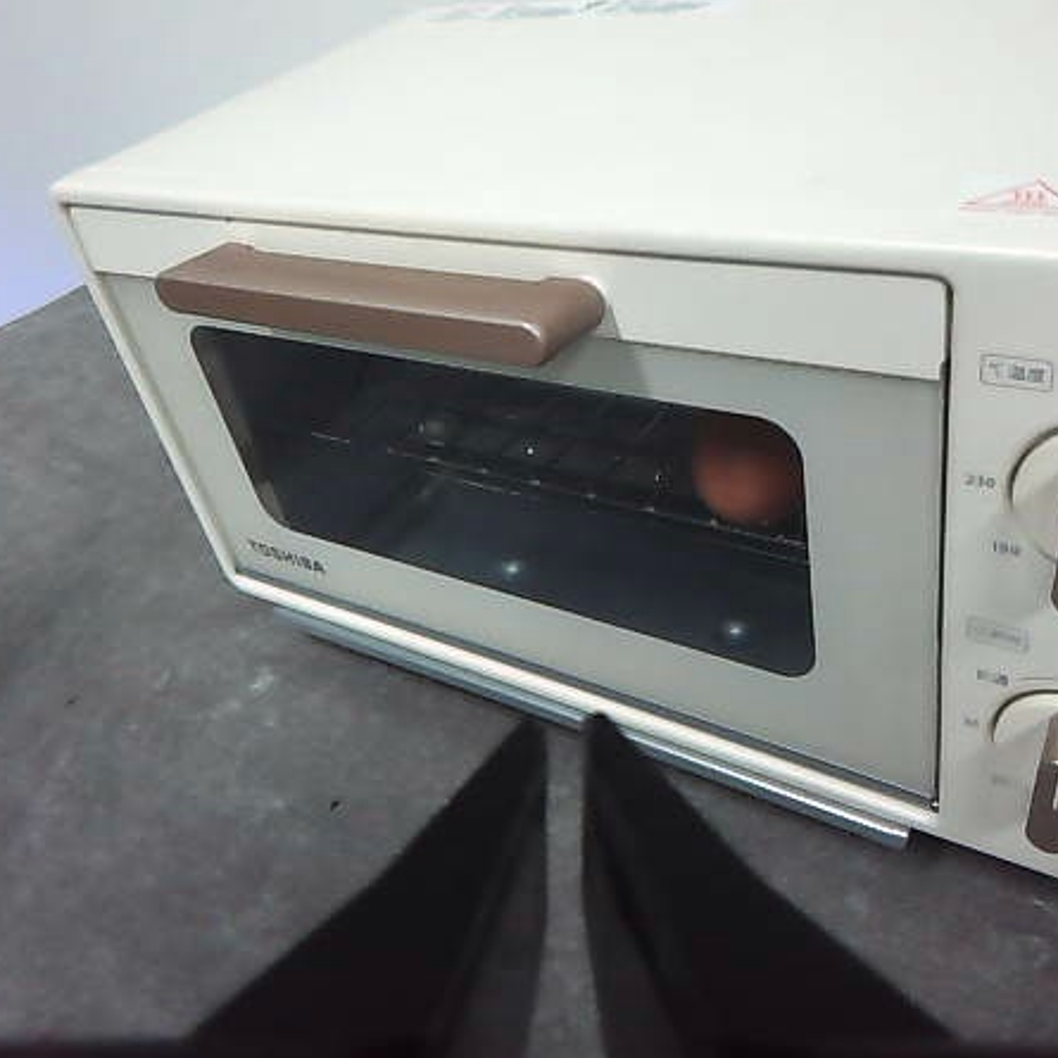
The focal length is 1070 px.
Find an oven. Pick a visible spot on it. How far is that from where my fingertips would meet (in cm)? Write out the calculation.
Where the fingertips would meet: at (567, 748), depth ≈ 12.3 cm
Oven: at (733, 139), depth ≈ 27.5 cm
Ahead = object depth − fingertip depth = 27.5 − 12.3 = 15.2 cm
Right of the fingertips ≈ 4.4 cm
Down from the fingertips ≈ -12.0 cm
Total distance = √(ahead² + right² + down²) = √(15.2² + 4.4² + (-12.0)²) = 19.9 cm
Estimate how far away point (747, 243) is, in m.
0.228
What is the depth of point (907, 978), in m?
0.301
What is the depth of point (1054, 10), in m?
0.318
